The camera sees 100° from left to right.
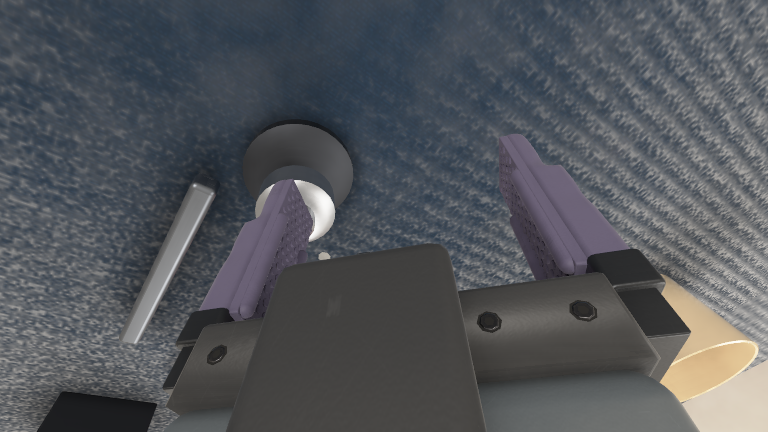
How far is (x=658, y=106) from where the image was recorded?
0.843ft

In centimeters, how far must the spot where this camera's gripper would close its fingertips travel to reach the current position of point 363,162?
9.2

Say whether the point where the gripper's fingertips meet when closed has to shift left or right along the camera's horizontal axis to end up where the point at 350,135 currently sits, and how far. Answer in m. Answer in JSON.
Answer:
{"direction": "left", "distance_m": 0.030}

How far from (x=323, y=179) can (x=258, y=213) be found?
0.042 meters

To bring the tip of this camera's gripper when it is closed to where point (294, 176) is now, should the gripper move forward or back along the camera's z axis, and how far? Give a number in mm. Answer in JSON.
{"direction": "forward", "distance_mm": 27}

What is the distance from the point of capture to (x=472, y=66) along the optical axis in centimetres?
21.6

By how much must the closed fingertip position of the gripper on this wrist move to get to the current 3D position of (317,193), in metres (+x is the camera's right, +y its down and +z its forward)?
(-0.044, 0.003, 0.029)

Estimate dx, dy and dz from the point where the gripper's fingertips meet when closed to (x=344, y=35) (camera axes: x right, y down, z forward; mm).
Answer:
(-30, -91, 37)

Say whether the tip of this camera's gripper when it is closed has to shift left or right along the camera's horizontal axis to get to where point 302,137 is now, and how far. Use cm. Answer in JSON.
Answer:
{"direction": "left", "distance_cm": 5.9}

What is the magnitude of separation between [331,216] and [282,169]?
40 mm

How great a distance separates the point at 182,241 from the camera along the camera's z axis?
22.8cm

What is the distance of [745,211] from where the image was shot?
350mm

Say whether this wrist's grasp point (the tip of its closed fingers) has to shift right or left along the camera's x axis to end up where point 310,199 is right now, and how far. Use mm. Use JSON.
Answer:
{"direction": "left", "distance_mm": 48}

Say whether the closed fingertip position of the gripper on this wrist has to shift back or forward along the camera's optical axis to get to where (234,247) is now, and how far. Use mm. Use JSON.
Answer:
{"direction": "back", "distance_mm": 35}

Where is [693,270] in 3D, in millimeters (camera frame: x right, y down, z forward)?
(379, 67, 400)

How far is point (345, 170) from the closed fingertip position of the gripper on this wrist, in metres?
0.084

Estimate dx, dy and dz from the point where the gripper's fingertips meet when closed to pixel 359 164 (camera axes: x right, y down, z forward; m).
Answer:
(-0.025, -0.023, 0.087)

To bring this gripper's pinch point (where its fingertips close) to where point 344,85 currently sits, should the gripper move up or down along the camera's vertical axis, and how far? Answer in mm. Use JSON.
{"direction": "up", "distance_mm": 68}

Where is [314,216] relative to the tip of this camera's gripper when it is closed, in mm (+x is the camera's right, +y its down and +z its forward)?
(-47, 16, 34)

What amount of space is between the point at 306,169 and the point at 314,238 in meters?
0.043
